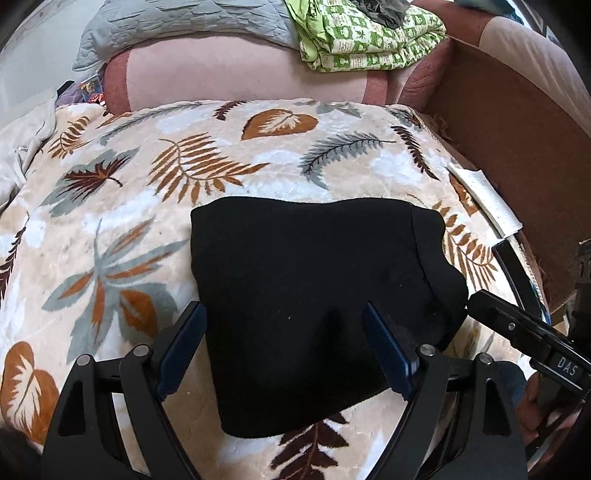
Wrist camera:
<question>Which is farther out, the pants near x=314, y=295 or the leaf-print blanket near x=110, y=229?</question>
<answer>The leaf-print blanket</answer>
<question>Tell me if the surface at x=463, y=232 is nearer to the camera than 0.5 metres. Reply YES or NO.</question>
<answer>YES</answer>
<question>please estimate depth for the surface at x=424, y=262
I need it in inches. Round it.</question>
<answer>6 inches</answer>
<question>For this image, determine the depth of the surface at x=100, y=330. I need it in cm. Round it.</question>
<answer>13 centimetres</answer>
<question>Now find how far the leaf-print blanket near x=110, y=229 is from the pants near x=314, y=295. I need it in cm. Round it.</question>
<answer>22 centimetres</answer>
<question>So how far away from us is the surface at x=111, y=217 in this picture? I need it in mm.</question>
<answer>202 millimetres</answer>
